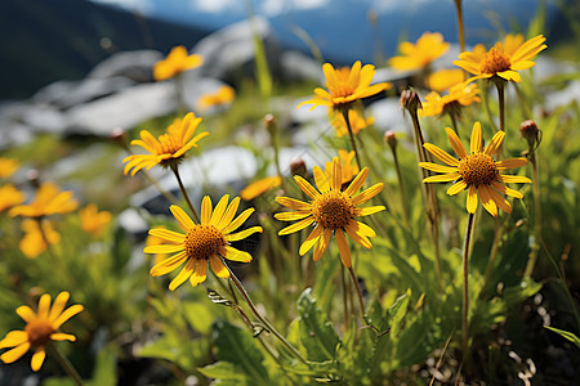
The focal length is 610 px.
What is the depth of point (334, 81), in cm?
34.5
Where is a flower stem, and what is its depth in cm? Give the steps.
Pixel: (465, 283)
Endpoints: (464, 355), (469, 214)
Apparent span = √((469 - 464)² + (355 - 214)²) = 141 px
Actual span ≈ 7.4 cm
Depth = focal length × actual span / apparent span = 610 × 7.4 / 141 = 32.0 cm
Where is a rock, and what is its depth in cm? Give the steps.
Pixel: (121, 110)
Endpoints: (66, 128), (174, 94)
Apparent span = √((174 - 66)² + (128 - 94)²) = 113 px
Actual span ≈ 51.4 cm
Depth = focal length × actual span / apparent span = 610 × 51.4 / 113 = 277.5 cm
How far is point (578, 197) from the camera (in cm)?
42.4
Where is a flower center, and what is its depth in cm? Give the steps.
Pixel: (204, 241)
Endpoints: (186, 247), (222, 234)
Apparent span = √((222 - 186)² + (247 - 234)²) = 38 px
Actual span ≈ 1.9 cm
Depth = focal length × actual span / apparent span = 610 × 1.9 / 38 = 30.5 cm
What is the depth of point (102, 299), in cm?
71.5
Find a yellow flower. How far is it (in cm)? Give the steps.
Pixel: (203, 242)
Endpoints: (151, 274), (253, 210)
Apparent span = √((253 - 151)² + (274 - 210)²) = 120 px
Actual span ≈ 6.1 cm
Depth = focal length × actual span / apparent span = 610 × 6.1 / 120 = 31.0 cm
